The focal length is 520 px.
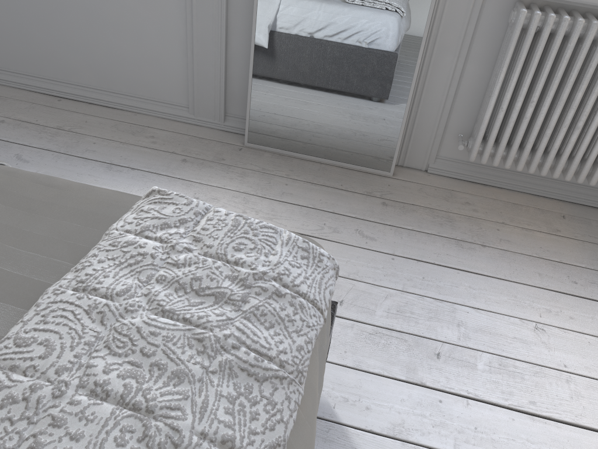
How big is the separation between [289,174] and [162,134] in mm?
623

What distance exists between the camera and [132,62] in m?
2.35

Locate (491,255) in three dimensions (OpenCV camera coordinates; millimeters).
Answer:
(693, 117, 1865)

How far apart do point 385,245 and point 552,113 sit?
0.83m

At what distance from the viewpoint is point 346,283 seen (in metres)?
1.67

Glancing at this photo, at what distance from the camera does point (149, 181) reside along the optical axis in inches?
79.3

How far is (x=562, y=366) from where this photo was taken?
1.49 metres

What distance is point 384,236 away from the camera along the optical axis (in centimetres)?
189

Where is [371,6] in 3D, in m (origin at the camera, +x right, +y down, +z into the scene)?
(0.27, -0.80, 1.91)

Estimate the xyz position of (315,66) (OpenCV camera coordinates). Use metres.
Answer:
(0.06, -0.62, 2.07)

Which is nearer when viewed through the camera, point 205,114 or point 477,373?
point 477,373

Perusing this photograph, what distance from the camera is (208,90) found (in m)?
2.33

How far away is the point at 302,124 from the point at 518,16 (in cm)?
90

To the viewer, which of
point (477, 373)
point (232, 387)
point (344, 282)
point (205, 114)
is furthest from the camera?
point (205, 114)

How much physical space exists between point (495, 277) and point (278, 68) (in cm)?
116

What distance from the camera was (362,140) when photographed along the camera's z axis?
2.18 metres

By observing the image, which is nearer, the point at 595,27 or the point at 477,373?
the point at 477,373

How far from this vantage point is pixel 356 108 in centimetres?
212

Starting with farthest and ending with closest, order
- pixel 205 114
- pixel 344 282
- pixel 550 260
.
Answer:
pixel 205 114 → pixel 550 260 → pixel 344 282

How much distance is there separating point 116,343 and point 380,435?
0.83 metres

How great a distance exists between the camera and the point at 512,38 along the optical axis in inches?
71.5

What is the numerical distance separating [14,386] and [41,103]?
2.18 metres

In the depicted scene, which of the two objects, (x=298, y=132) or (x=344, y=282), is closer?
(x=344, y=282)
